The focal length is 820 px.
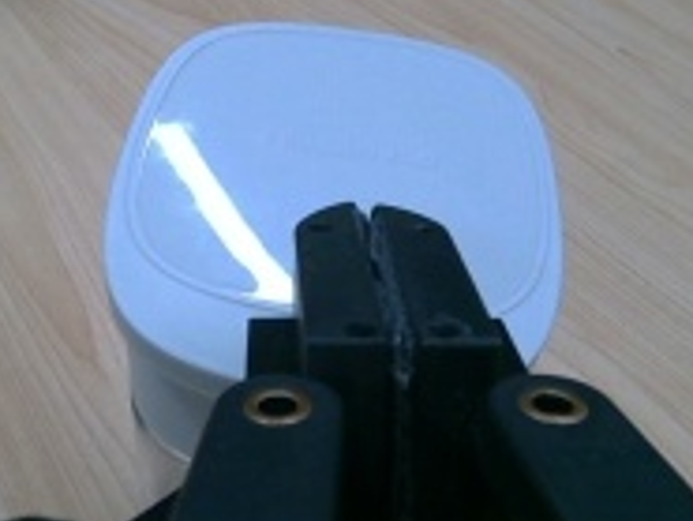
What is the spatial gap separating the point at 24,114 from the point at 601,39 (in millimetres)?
279

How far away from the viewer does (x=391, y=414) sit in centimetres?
8.1

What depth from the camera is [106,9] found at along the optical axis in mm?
382

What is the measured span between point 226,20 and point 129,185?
281 mm

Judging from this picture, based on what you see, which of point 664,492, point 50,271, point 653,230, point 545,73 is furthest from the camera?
point 545,73

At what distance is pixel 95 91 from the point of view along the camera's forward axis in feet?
1.105

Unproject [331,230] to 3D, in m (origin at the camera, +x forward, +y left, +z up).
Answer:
(0.109, 0.002, 0.004)

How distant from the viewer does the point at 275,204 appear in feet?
0.419

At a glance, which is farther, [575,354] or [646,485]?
[575,354]

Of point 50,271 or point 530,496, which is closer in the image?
point 530,496

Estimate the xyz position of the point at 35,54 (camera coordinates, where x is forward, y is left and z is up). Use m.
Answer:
(0.350, 0.138, 0.092)

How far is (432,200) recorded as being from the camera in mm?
132

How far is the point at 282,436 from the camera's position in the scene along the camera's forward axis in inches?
2.66

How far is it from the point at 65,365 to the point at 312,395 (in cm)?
19.0

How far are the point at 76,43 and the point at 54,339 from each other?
169 mm

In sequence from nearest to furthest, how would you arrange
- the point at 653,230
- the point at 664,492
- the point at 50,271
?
the point at 664,492 → the point at 50,271 → the point at 653,230

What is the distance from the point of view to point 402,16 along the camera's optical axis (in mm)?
408

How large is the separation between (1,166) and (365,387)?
26.0 centimetres

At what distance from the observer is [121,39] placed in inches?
14.43

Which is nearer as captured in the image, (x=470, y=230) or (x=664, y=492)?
(x=664, y=492)

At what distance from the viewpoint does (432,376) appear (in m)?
0.079

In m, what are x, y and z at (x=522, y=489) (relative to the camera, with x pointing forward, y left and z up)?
(0.065, -0.013, -0.017)
